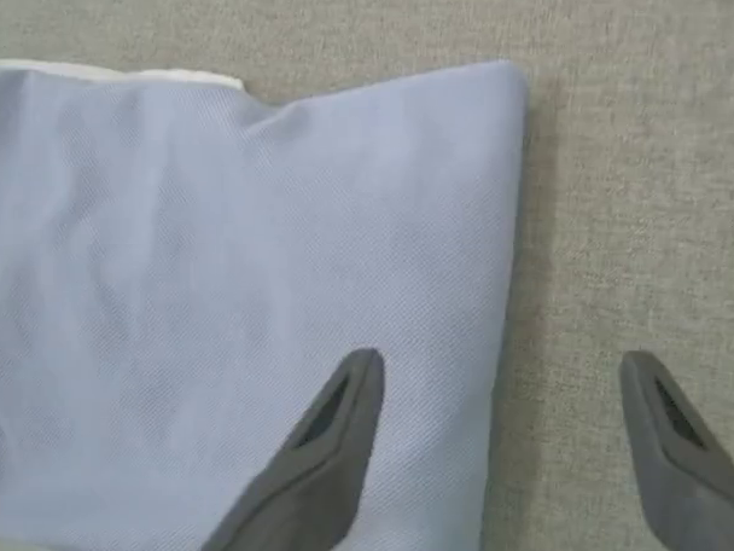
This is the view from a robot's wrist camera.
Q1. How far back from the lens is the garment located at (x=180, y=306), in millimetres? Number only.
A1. 197

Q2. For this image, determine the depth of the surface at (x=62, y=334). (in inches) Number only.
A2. 9

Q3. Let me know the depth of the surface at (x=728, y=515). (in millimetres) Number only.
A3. 64

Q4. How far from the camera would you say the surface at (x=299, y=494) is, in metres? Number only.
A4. 0.08

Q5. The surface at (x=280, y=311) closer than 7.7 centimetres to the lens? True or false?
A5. false

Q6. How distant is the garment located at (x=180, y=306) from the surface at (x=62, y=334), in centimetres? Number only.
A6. 5

